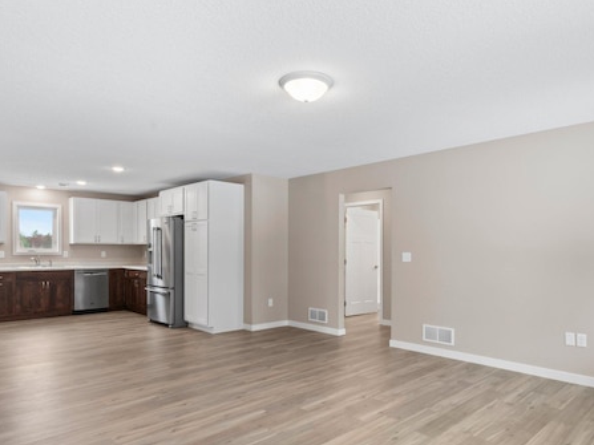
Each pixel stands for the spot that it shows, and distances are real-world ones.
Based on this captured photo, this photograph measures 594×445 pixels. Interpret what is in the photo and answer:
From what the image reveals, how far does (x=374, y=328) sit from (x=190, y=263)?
303cm

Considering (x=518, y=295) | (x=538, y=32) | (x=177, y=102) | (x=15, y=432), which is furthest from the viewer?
(x=518, y=295)

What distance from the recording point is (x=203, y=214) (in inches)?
249

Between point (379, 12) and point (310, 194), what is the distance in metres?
4.43

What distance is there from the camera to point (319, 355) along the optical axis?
15.9 feet

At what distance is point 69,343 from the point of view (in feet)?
18.3

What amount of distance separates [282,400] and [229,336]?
2.68 m

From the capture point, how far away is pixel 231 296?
6.40 metres

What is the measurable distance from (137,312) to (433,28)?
7.50 meters

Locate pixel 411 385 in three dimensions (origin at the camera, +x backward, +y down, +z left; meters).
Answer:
(-3.72, 1.50, -1.05)

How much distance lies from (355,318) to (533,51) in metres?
5.65

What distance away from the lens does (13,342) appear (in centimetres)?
565

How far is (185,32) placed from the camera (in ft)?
7.86

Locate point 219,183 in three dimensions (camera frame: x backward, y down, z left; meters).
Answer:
(-6.38, -0.56, 1.15)

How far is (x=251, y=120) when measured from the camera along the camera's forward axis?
393 cm

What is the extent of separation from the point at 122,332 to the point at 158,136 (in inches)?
131

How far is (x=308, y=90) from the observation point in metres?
2.96

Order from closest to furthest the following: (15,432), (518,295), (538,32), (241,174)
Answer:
(538,32)
(15,432)
(518,295)
(241,174)

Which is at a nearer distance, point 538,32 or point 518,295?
point 538,32

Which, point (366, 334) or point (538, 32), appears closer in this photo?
point (538, 32)

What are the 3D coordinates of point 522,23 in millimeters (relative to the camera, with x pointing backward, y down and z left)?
(-2223, -1044, -1190)

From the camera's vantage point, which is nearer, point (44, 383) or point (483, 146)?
point (44, 383)

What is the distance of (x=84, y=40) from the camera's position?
250 centimetres
